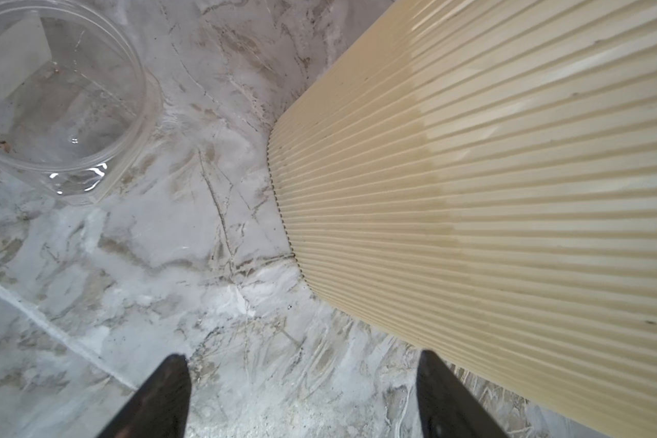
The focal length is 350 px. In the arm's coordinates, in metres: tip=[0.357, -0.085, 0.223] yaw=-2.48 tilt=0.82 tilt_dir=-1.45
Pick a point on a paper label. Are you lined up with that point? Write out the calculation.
Paper label: pixel (11, 62)
Going straight down, the gripper lands at: (178, 292)
Gap right in the picture ≈ -0.124 m
Gap up in the picture ≈ 0.153 m
Picture right, in the arm's axes = (cos(yaw), sin(yaw)) = (cos(-2.48), sin(-2.48)) = (-0.789, -0.614)
Picture up, in the arm's axes = (-sin(yaw), cos(yaw)) = (0.614, -0.789)
Move = gap right × picture right + gap up × picture up = -0.124 × (-0.789, -0.614) + 0.153 × (0.614, -0.789) = (0.192, -0.045) m
Target = tip + move = (0.357, -0.085) + (0.192, -0.045) = (0.549, -0.130) m
Distance to move = √(0.192² + (-0.045)²) = 0.197 m
Lined up (within 0.02 m)? 0.197 ≥ 0.02, so no
